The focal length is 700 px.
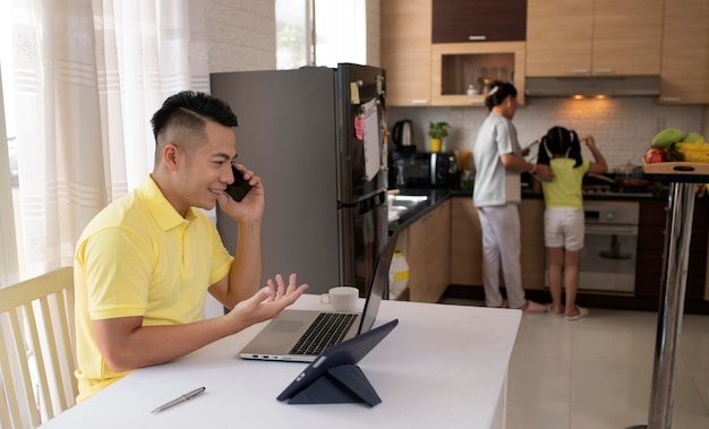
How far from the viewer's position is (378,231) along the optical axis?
3.39m

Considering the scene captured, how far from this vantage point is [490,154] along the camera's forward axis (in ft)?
15.4

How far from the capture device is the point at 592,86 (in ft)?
16.5

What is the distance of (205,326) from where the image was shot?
163 centimetres

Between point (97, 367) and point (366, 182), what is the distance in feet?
5.62

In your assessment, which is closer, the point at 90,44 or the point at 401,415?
the point at 401,415

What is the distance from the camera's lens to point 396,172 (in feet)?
17.8

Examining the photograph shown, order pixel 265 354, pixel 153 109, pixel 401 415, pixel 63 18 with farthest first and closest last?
1. pixel 153 109
2. pixel 63 18
3. pixel 265 354
4. pixel 401 415

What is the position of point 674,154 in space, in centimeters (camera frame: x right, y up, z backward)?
(120, 22, -264)

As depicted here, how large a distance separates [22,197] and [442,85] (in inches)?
148

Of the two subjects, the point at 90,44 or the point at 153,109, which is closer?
the point at 90,44

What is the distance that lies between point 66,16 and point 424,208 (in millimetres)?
2710

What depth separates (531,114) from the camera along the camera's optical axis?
5.53 meters

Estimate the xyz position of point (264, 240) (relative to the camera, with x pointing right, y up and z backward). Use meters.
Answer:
(-0.39, -0.11, -3.04)

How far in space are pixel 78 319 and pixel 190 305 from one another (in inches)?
10.8

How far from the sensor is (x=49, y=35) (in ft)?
6.62

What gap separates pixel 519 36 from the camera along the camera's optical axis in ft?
16.7

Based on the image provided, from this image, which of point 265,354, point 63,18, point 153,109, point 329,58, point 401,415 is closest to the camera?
point 401,415

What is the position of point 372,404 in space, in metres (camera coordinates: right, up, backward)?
(0.04, -0.38, -1.41)

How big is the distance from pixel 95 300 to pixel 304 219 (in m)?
1.46

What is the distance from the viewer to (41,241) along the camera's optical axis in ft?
6.83

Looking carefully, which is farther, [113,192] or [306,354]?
[113,192]

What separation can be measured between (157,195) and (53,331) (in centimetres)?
63
